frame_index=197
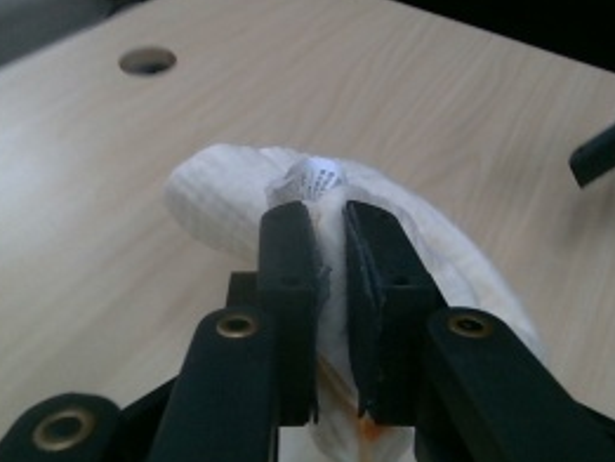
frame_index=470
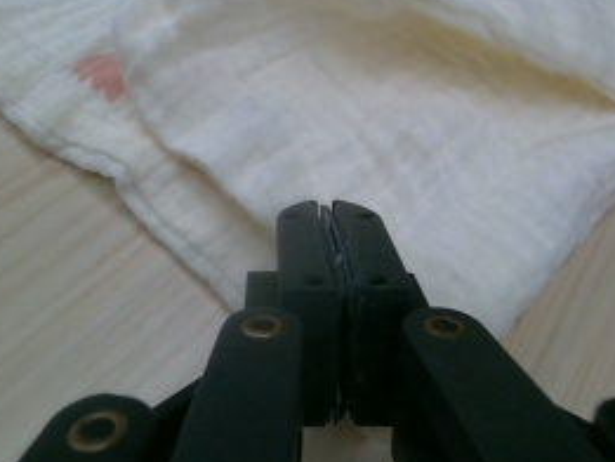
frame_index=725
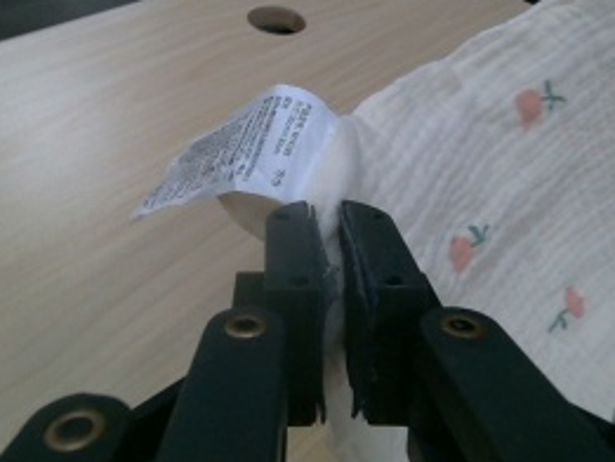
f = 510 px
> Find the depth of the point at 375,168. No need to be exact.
~15 cm.
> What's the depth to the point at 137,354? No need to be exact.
~21 cm.
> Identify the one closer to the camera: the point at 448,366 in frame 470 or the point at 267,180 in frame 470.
The point at 448,366 in frame 470.
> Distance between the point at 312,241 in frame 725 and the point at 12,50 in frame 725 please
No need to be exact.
~34 cm.
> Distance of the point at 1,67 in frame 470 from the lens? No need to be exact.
~13 cm.
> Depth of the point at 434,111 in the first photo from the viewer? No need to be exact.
~41 cm.
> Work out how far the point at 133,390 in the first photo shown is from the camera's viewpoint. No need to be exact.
~24 cm.
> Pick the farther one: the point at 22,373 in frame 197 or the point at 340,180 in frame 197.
The point at 22,373 in frame 197.
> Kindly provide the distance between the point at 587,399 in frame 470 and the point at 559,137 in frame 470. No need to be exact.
~7 cm.
